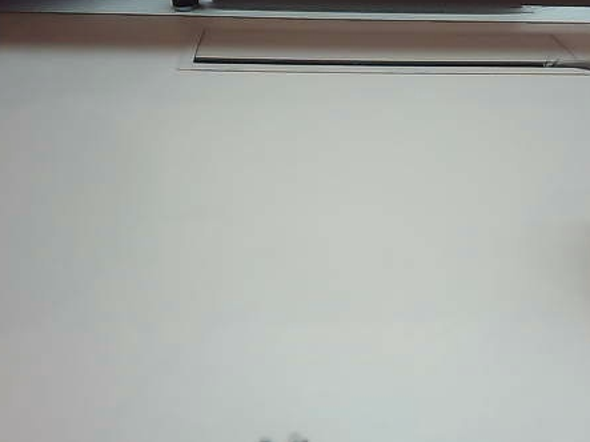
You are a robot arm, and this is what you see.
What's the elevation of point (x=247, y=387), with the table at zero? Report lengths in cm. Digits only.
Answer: 0.0
